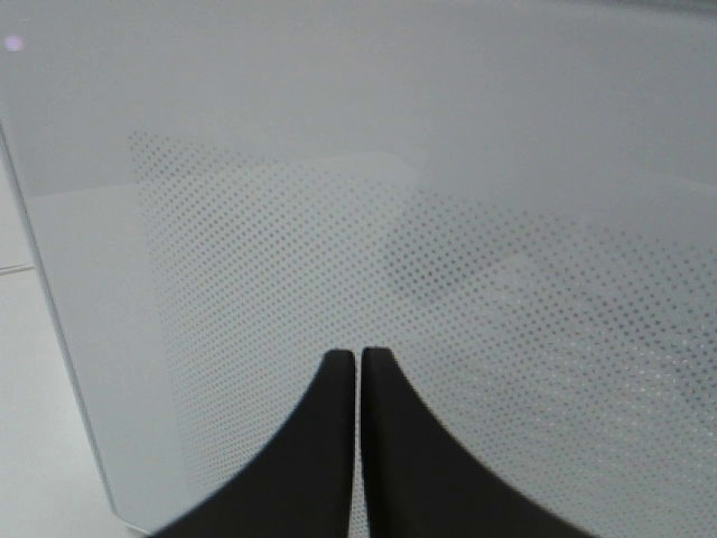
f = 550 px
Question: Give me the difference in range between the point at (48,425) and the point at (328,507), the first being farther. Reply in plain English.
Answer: Around 27.6cm deeper.

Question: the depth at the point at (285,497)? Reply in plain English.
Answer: About 6.7cm.

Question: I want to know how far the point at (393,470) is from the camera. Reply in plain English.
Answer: It's roughly 7.3cm from the lens.

